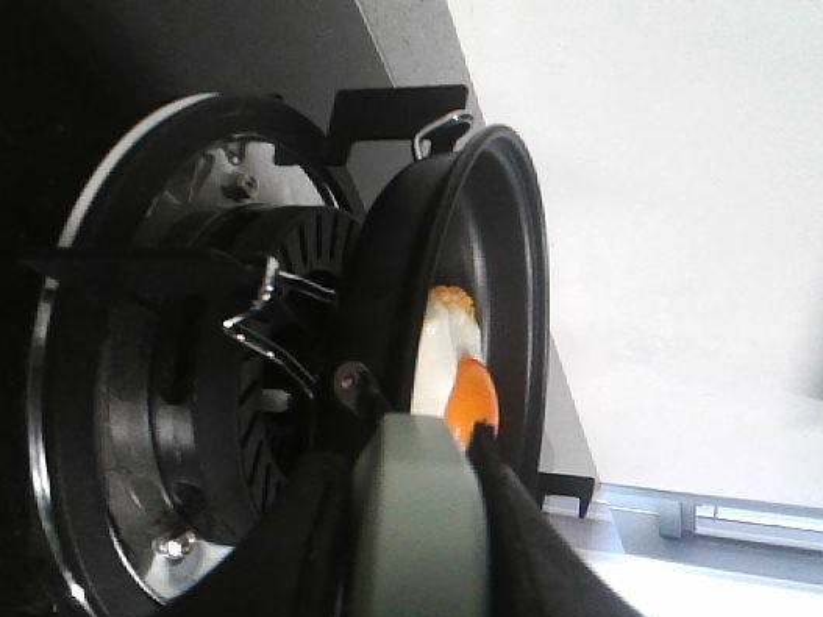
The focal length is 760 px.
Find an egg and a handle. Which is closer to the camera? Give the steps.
Egg: at (448, 338), depth ≈ 24.2 cm
Handle: at (408, 578), depth ≈ 9.1 cm
Comparison: 9.1 < 24.2
Closer to the camera: handle
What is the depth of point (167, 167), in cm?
20.7
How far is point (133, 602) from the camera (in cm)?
20.4
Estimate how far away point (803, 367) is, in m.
0.728
